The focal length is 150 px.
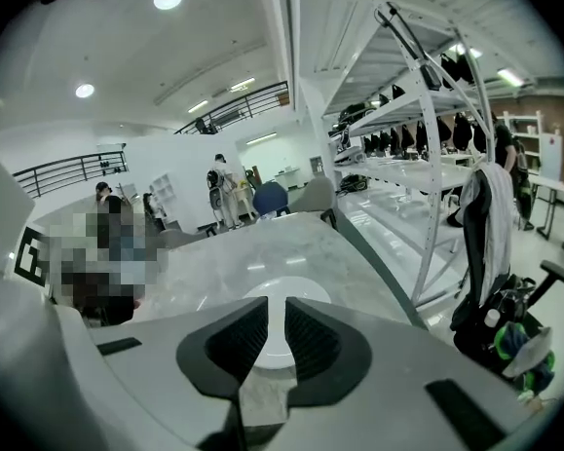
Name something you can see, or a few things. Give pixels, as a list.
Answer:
- white shelving rack [426, 176]

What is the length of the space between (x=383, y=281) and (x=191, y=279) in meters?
0.46

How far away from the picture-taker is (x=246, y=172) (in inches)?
140.70

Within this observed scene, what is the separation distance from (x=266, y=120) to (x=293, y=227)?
514.9 centimetres

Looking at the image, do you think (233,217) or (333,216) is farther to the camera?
(233,217)

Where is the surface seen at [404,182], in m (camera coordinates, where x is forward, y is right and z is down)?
(0.680, 0.698, -0.242)

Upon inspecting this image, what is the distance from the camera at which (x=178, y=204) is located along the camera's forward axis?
3650 mm

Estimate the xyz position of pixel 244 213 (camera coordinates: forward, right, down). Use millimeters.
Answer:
(3633, -936, -295)

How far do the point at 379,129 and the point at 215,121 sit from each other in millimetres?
5477

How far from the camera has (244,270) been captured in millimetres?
352

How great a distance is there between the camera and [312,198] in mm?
1169

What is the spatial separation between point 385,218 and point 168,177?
4878 mm

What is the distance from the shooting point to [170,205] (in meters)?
3.64

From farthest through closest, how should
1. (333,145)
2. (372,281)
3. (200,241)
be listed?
(333,145) → (200,241) → (372,281)

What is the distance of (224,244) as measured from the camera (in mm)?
543

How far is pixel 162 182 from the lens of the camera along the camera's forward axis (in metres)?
3.44

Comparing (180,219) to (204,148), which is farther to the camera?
(180,219)

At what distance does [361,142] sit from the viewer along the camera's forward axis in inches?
82.23
